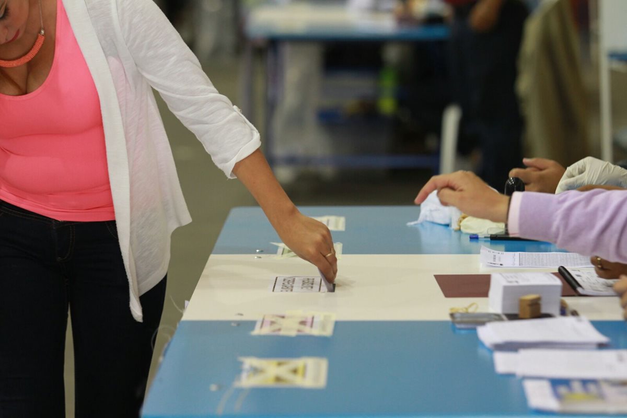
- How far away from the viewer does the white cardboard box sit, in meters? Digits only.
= 2.61
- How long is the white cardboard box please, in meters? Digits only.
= 0.15
